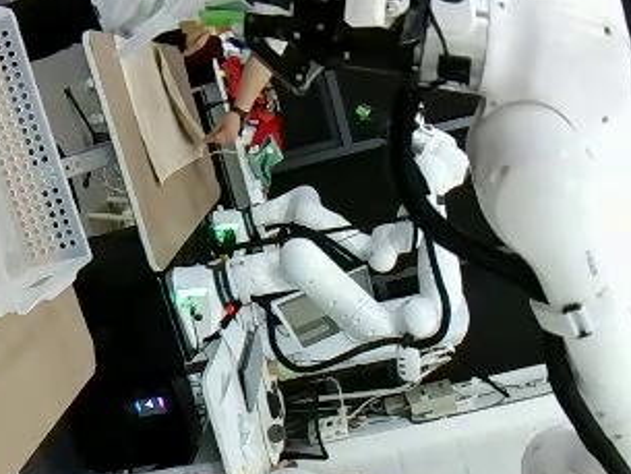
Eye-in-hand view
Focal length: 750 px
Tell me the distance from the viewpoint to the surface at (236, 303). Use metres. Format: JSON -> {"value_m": 1.98}
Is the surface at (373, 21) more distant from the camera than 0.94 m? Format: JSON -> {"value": false}
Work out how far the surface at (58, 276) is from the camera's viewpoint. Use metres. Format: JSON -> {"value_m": 0.69}
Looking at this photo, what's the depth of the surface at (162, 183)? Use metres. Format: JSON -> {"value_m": 1.99}
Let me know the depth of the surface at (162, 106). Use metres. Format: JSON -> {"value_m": 2.18}
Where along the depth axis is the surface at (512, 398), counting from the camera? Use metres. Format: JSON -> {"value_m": 4.65}
